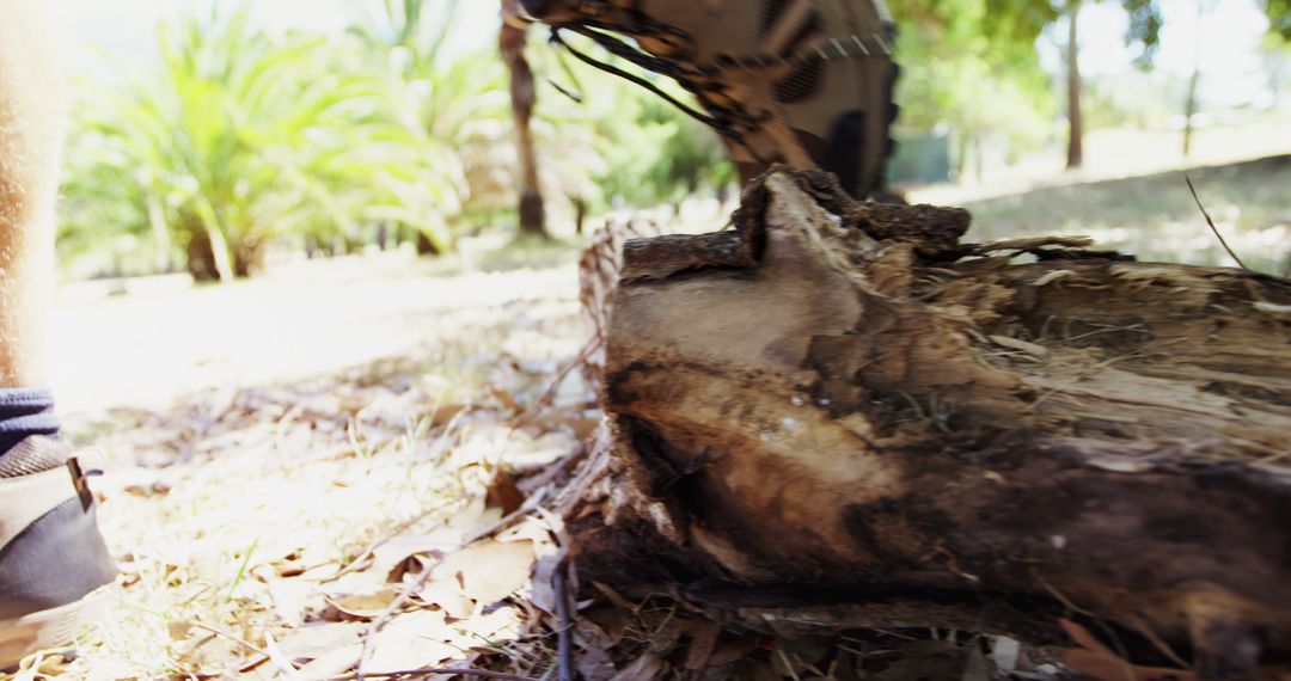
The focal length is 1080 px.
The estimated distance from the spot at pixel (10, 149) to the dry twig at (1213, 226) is 833mm.
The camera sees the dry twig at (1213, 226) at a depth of 642mm.
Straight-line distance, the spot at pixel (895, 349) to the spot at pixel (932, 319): 27mm.
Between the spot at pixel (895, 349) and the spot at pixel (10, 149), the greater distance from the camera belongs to the spot at pixel (10, 149).
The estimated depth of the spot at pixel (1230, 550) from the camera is 505mm.
